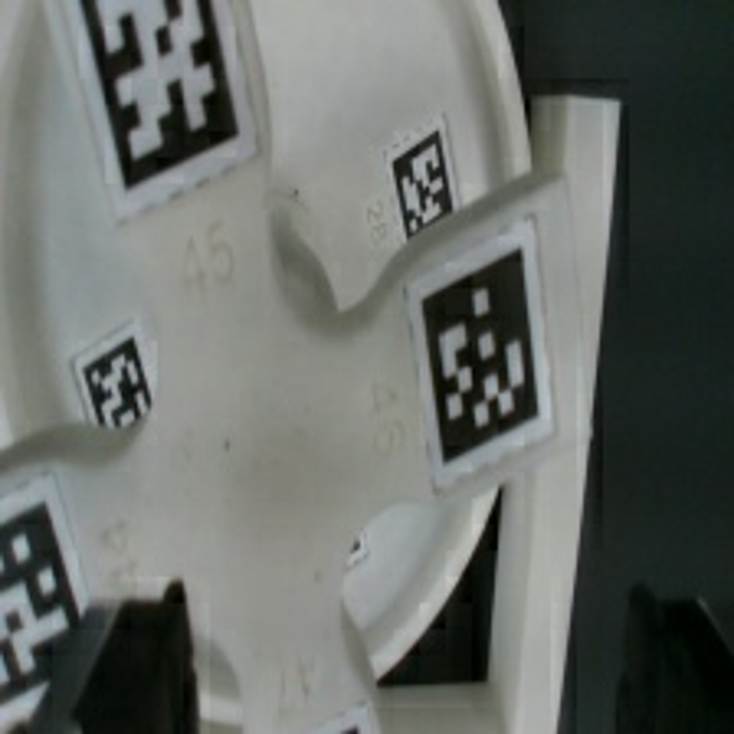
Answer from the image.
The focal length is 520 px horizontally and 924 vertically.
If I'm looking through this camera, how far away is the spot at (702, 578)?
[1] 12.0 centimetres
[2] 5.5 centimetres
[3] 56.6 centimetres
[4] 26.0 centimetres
4
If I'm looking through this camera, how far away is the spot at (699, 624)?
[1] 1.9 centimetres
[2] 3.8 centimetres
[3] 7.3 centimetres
3
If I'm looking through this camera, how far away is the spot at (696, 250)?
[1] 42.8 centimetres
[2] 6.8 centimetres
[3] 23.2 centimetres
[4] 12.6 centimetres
3
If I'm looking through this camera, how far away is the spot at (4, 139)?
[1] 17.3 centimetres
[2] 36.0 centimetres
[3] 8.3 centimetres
1
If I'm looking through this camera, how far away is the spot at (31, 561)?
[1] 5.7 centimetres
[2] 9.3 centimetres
2
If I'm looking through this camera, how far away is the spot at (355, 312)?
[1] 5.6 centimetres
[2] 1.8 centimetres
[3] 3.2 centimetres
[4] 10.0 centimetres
4
